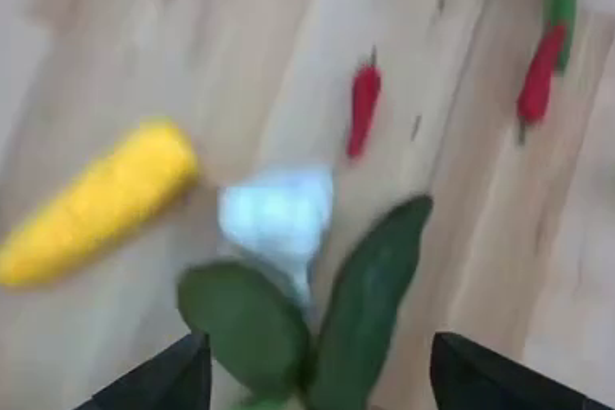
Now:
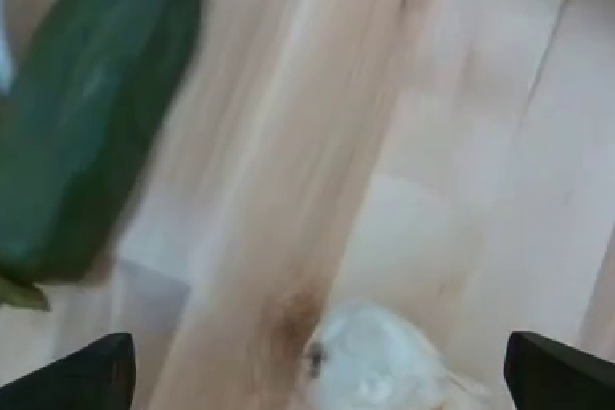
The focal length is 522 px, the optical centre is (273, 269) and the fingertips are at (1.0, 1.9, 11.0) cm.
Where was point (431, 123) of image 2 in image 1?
[559, 310]
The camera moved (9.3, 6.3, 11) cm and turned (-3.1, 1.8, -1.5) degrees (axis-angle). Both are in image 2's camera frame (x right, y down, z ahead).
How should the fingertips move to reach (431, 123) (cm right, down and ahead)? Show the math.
Same point in image 1: (559, 310)
Lens distortion: small
Without the rotation = (559, 310) rotated by (3.1, -1.8, 1.5) degrees = (536, 288)
Parallax in y = 288 - 123 = 165 px
Pixels from centre = 288 - 269 = 19 px
Depth = (focal length * move down - pixels from centre * move ahead) / parallax = (522 * 6.3 - 19 * 11) / 165 = (3288.6 - 209) / 165 = 3079.6 / 165 = 18.7 cm
Right of the camera = (x - centre x) * depth / focal length = (431 - 273) * 18.7 / 522 = 5.7 cm
Down from the camera = (y - centre y) * depth / focal length = (123 - 269) * 18.7 / 522 = -5.2 cm
Offset = (right, down, depth) - fingertips = (5.7, -5.2, 18.7) - (1.0, 1.9, 11.0) = (4.7, -7.1, 7.7) cm
Between the fingers? no
